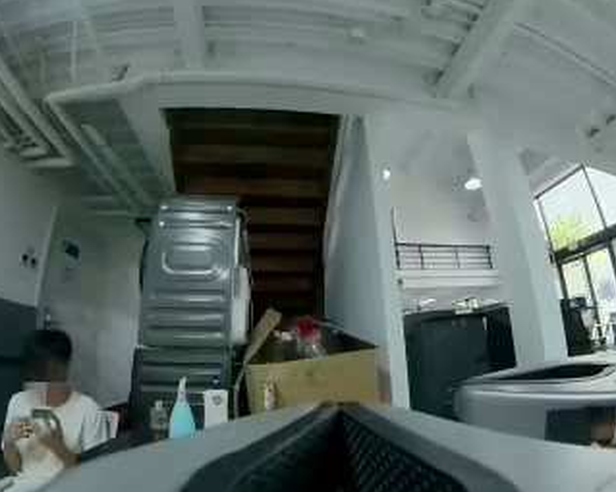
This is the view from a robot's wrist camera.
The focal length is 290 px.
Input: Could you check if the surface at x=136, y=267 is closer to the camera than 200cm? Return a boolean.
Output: False
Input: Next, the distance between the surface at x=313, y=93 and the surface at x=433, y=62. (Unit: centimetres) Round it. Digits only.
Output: 85
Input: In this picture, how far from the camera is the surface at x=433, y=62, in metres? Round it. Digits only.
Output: 1.70
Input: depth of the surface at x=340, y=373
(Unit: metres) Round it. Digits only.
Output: 1.11
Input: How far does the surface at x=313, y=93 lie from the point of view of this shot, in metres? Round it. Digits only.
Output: 1.72
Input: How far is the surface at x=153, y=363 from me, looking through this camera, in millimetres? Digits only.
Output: 1286
